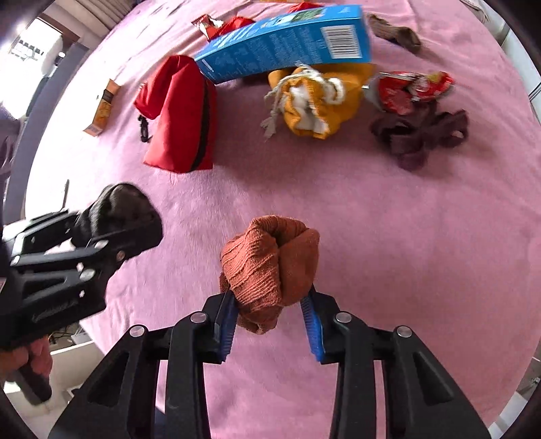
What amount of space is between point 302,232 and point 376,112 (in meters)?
0.148

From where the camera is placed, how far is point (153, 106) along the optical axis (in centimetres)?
16.1

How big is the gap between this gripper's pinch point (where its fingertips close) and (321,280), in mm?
48

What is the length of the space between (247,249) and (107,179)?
28.8 centimetres

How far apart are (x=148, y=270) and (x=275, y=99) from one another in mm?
217

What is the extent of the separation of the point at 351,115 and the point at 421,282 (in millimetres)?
146

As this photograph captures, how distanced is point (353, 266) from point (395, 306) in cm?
5.1

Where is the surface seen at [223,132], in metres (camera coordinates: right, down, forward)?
(-0.046, -0.095, 0.191)

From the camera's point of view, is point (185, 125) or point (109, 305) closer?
point (185, 125)

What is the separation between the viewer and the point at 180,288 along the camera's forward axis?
0.617 feet

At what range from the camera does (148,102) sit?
153 mm

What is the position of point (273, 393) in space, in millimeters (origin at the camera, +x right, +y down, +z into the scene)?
(4, 159, 152)

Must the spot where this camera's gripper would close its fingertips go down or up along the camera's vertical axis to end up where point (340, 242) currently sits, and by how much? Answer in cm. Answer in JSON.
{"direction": "up", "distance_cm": 2.4}

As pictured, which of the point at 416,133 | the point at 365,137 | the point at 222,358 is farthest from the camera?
the point at 365,137

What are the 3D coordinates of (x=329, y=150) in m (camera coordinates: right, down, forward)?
(0.051, -0.065, 0.162)

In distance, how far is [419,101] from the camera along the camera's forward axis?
0.392 feet

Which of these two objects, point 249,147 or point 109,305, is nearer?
point 249,147

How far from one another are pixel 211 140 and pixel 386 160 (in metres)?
0.157

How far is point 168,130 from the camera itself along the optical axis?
0.138m

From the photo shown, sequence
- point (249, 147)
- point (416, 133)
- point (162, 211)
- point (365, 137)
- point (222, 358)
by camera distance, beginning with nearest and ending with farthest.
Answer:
point (222, 358) → point (416, 133) → point (365, 137) → point (249, 147) → point (162, 211)

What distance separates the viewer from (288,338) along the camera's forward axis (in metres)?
0.156

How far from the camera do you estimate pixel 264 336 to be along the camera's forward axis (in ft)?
0.530

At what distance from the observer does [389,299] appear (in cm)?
13.8

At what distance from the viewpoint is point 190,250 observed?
0.188 meters

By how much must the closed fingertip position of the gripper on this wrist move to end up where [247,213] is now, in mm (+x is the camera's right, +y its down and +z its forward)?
(-20, -48, 47)

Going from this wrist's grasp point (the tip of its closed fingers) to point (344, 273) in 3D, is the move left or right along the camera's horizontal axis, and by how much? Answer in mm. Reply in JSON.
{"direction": "right", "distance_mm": 57}

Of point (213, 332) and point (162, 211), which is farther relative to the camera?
point (162, 211)
